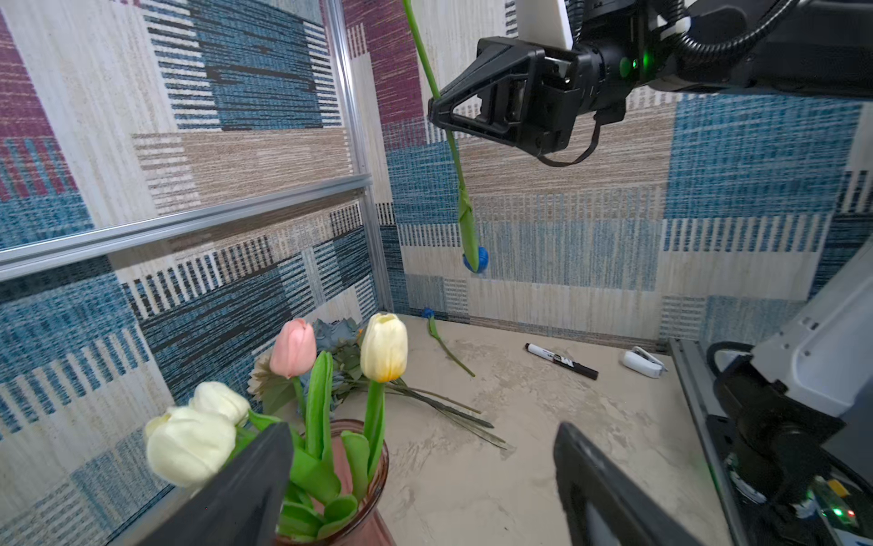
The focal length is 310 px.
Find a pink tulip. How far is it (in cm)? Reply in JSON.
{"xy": [292, 359], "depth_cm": 23.7}
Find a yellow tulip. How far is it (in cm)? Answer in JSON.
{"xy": [386, 344], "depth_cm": 20.6}
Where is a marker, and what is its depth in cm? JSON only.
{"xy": [562, 361], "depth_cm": 61.3}
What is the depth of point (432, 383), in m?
0.62
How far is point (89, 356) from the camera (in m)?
0.41
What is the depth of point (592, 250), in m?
0.65
